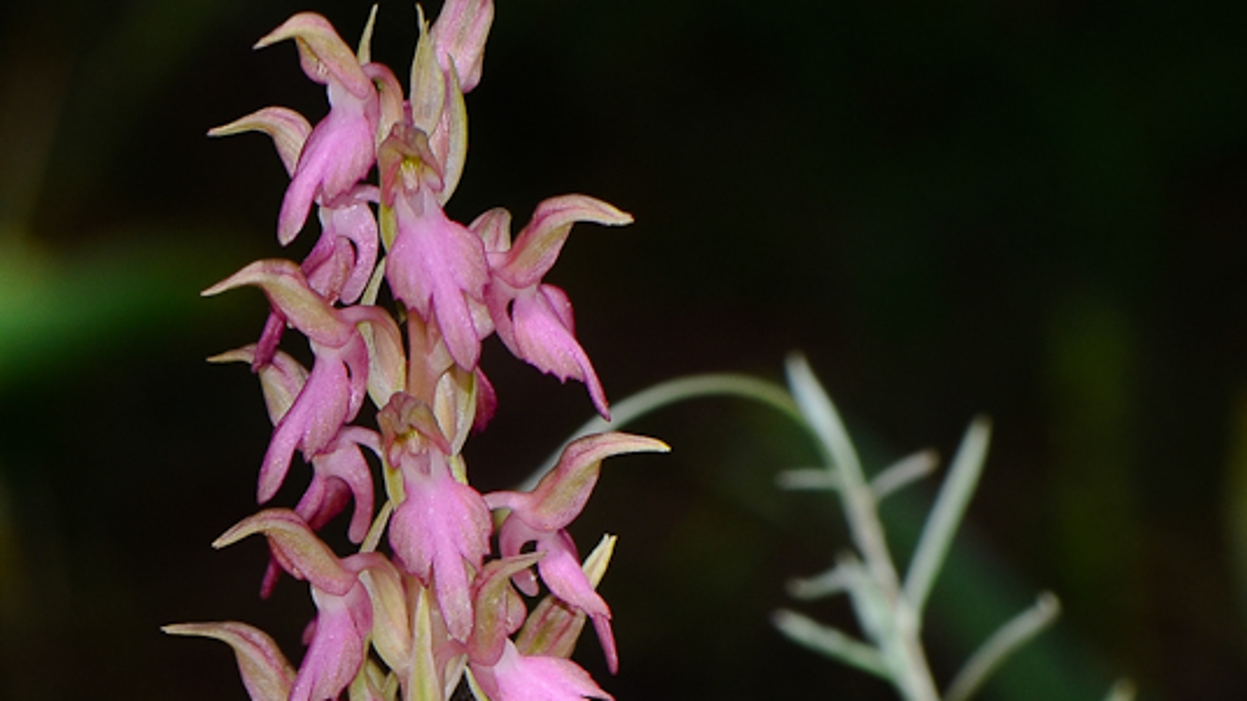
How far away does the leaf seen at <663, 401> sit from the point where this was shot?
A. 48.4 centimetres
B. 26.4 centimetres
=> B
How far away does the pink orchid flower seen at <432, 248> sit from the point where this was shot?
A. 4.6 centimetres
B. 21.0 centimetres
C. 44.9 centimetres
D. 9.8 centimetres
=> B
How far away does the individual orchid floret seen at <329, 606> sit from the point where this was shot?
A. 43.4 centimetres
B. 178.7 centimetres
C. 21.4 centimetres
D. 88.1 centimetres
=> C
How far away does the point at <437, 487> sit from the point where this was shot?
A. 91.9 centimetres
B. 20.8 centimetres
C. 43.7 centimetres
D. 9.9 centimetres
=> B
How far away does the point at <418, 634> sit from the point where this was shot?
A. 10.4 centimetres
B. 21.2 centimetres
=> B
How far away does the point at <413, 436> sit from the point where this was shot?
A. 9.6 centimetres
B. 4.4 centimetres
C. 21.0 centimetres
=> C
